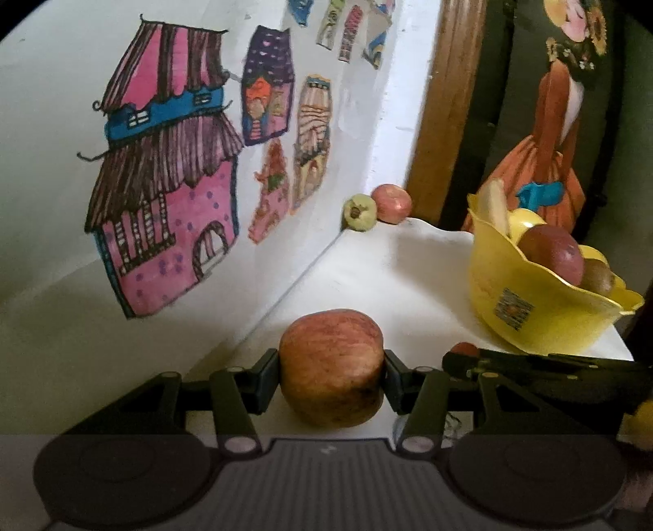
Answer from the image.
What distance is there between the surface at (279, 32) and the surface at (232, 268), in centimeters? About 12.9cm apart.
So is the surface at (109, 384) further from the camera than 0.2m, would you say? No
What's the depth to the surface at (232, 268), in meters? The depth is 0.152m.
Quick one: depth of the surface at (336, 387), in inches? 5.1in from the camera.
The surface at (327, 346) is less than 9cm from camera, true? No
